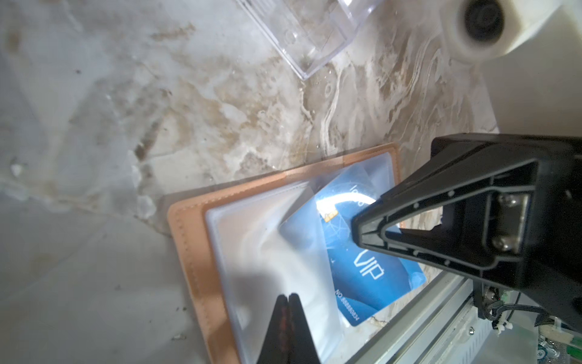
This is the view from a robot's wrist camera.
How much distance lies between the salmon-pink card holder at x=188, y=249 and the blue VIP credit card at x=362, y=277, point to point?

9.8 cm.

Work out how far the point at x=503, y=150 is from the camera's viewpoint.

9.6 cm.

Measure the point at x=405, y=160 to the point at x=503, y=150, straight line.

8.1 cm.

Report the depth value at the salmon-pink card holder at x=188, y=249.

9.0 cm.

Can you tell how far the blue VIP credit card at x=362, y=277 is from the camera?

12.3 cm.

I'd like the distance from the camera to the point at x=237, y=209.

9.9 cm.

What depth does the camera see the point at x=458, y=210 at?

11.6 cm.

Give an estimate of the distance between the point at x=328, y=19 and the point at x=237, y=209.

12.2 cm.

